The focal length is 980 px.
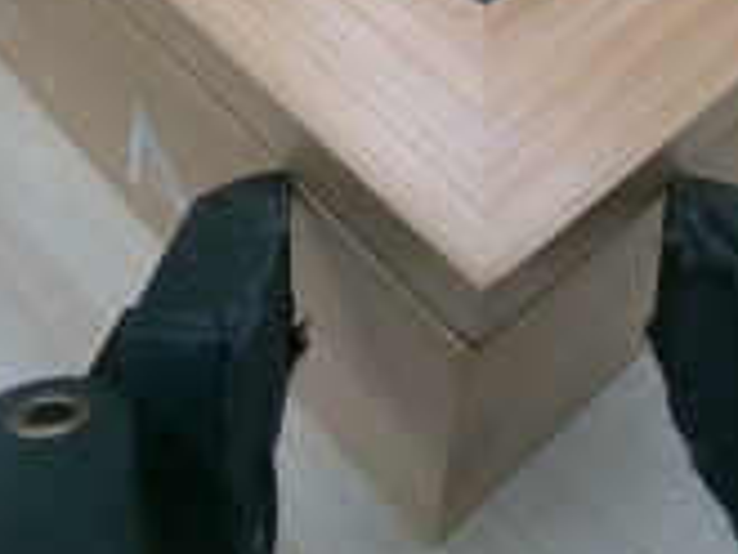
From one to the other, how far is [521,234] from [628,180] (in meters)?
0.012

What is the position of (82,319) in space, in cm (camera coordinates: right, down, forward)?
(-5.2, 0.7, 17.8)

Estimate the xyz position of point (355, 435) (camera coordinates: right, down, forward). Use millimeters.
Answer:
(-2, 24, 152)

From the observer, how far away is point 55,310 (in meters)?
0.179

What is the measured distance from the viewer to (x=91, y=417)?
67 mm

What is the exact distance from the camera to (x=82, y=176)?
0.194 metres

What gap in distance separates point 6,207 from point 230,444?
0.137m

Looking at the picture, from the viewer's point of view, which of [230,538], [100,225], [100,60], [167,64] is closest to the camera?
[230,538]

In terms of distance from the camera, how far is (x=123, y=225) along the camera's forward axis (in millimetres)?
188

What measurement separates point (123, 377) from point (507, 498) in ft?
0.343

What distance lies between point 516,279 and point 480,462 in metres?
0.048

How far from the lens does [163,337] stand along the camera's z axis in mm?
67

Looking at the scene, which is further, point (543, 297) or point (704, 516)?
point (704, 516)

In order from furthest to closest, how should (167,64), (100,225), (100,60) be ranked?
(100,225) → (100,60) → (167,64)

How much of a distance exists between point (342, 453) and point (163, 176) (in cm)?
5.4

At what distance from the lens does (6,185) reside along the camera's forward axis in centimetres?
19.3

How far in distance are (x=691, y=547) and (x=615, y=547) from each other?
1.2 cm

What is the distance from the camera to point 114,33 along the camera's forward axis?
113mm

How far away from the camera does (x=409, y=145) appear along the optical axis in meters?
0.089

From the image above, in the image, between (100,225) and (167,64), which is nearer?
(167,64)

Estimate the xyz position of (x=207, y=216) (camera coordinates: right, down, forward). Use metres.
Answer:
(-0.014, -0.005, 0.085)

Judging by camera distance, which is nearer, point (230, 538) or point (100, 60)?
point (230, 538)

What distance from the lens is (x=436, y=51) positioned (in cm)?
9.7
